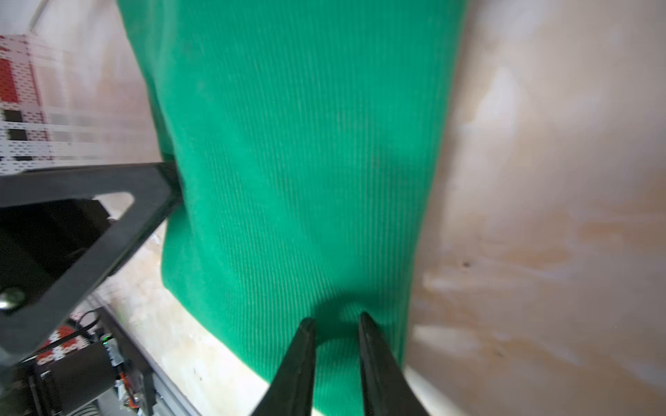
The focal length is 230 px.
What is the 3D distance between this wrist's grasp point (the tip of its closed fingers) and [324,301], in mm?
14

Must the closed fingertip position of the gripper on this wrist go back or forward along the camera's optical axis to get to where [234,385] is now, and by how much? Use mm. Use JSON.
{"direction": "forward", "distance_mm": 84}

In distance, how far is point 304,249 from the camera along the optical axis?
3.59 inches

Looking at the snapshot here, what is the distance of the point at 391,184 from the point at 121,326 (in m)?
0.46

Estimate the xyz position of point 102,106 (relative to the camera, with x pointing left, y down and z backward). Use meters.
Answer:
(0.243, -0.093, -0.242)

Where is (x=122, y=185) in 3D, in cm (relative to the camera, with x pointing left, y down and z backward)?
(9.1, -0.7, -10.0)

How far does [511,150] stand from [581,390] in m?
0.07

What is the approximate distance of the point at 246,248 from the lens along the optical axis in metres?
0.10

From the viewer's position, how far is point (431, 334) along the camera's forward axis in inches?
3.43

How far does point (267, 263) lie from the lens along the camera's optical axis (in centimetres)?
9.9

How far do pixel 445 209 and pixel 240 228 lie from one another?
8.0 centimetres

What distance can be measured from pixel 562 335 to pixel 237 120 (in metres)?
0.12

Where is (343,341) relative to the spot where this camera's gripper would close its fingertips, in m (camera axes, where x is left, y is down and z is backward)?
(-0.004, 0.002, 0.000)

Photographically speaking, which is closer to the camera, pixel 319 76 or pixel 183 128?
pixel 319 76

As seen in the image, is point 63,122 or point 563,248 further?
point 63,122

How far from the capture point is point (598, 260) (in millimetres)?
60

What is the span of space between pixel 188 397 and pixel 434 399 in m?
0.26

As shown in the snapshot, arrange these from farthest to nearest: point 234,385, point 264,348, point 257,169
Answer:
point 234,385
point 264,348
point 257,169

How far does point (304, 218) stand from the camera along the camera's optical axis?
3.39 inches

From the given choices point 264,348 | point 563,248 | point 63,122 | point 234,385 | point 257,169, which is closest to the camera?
point 563,248

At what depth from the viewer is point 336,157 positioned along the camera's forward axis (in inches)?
3.00

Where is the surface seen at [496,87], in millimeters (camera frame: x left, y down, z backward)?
(-44, -30, -64)

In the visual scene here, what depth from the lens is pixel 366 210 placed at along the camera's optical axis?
0.259ft

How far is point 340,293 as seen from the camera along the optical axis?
3.59 inches

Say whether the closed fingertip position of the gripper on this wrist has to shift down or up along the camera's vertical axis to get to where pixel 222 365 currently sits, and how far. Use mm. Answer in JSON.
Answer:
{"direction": "down", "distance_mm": 70}

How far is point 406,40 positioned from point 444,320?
0.09 m

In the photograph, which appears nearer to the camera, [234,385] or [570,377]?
[570,377]
